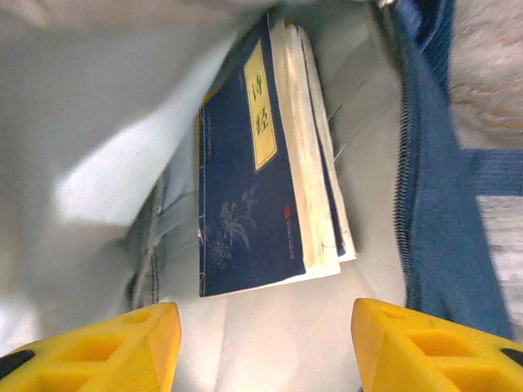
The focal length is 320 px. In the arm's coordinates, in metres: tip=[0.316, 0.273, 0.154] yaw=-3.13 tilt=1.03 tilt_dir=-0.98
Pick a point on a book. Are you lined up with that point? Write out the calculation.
Book: at (273, 224)
Spot straight below the gripper: (422, 312)
Offset right in the image ≈ -0.059 m
Offset up in the image ≈ 0.054 m
Image right, in the arm's axes = (cos(yaw), sin(yaw)) = (cos(-3.13), sin(-3.13)) = (-1.000, -0.012)
Image up, in the arm's axes = (-sin(yaw), cos(yaw)) = (0.012, -1.000)
Move = offset right * image right + offset up * image up = -0.059 * (-1.000, -0.012) + 0.054 * (0.012, -1.000) = (0.060, -0.053) m
New position = tip + move = (0.316, 0.273) + (0.060, -0.053) = (0.376, 0.220) m
Length of the move = sqrt(0.060^2 + (-0.053)^2) = 0.080 m
Lined up (within 0.02 m)? 0.080 >= 0.02, so no
